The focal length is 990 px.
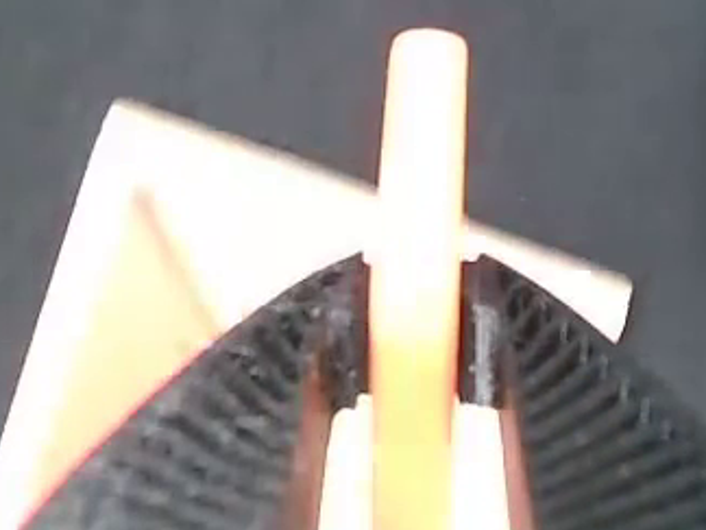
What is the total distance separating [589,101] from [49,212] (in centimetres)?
12.4

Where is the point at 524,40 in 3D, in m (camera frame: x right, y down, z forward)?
(0.038, -0.050, 0.215)

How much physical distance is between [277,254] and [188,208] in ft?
0.07

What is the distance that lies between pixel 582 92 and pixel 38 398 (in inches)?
5.65

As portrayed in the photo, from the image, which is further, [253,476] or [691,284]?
[691,284]

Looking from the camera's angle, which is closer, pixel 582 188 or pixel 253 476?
pixel 253 476

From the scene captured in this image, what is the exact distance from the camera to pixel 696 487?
0.09m

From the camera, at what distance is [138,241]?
0.759 feet

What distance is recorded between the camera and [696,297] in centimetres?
22.6

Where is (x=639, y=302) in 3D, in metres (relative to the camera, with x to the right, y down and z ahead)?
(0.067, 0.009, 0.228)

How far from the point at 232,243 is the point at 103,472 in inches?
5.35

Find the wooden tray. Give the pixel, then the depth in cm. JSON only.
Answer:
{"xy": [147, 199], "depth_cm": 22.8}

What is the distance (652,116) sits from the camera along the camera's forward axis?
216 mm

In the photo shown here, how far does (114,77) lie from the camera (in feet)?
0.73

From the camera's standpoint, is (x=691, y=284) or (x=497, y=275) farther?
(x=691, y=284)

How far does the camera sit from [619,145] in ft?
0.72

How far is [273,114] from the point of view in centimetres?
22.5

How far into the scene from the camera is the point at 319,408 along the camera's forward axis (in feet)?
0.36
